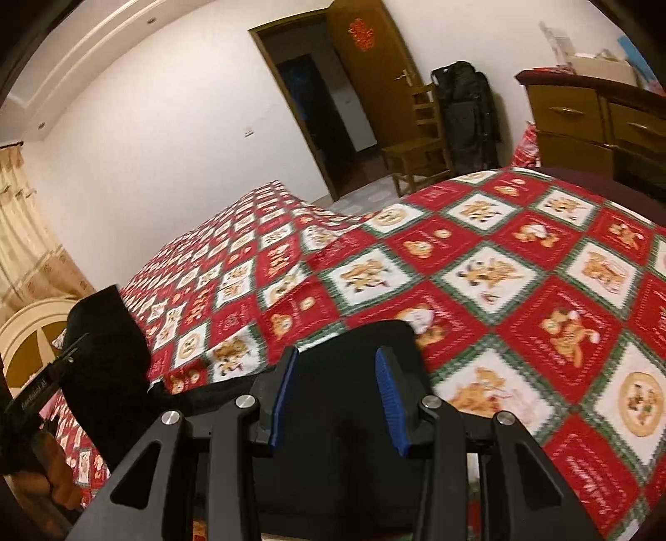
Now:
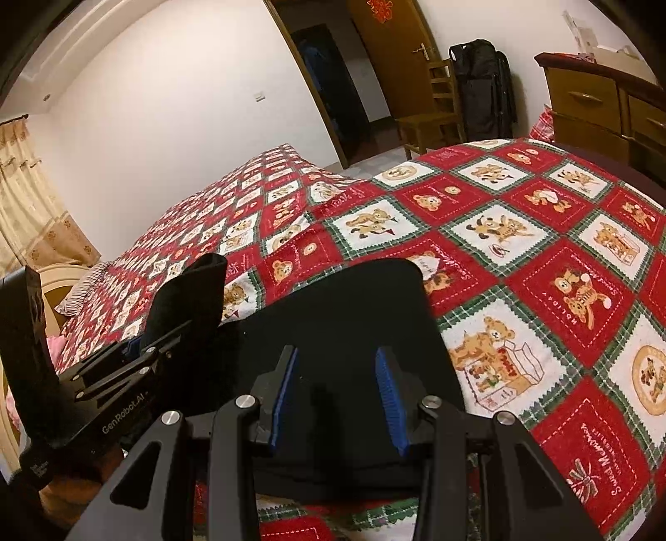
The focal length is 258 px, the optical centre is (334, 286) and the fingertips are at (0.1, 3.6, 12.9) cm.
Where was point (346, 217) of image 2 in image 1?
[340, 268]
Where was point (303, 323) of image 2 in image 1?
[307, 384]
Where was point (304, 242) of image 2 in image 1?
[301, 296]
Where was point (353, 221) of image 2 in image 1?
[348, 273]
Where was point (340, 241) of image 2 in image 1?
[336, 296]
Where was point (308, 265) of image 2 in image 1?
[307, 321]
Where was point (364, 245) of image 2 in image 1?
[359, 300]
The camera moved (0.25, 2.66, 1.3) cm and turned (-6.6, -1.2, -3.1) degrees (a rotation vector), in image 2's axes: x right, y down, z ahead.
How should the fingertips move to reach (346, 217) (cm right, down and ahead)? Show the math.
Match in image 1: (340, 268)
Lens distortion: too large to triangulate
Depth by eye ≈ 32.0 cm
Right of the camera ≈ 1.4 cm
Down from the camera ≈ -8.8 cm
From the fingertips = (right, down, depth) − fingertips = (1.4, -8.8, 32.0) − (0.1, 3.6, 12.9) = (1.3, -12.4, 19.1) cm
Between the fingers? no
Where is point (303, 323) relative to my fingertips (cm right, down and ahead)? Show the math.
Match in image 1: (307, 384)
Lens distortion: too large to triangulate
Depth by eye ≈ 19.4 cm
Right of the camera = (x − centre x) × depth ÷ focal length = (303 − 334) × 19.4 ÷ 258 = -2.3 cm
Down from the camera = (y − centre y) × depth ÷ focal length = (323 − 286) × 19.4 ÷ 258 = 2.8 cm
From the fingertips = (right, down, depth) − fingertips = (-2.3, 2.8, 19.4) − (0.1, 3.6, 12.9) = (-2.4, -0.8, 6.5) cm
Between the fingers? no
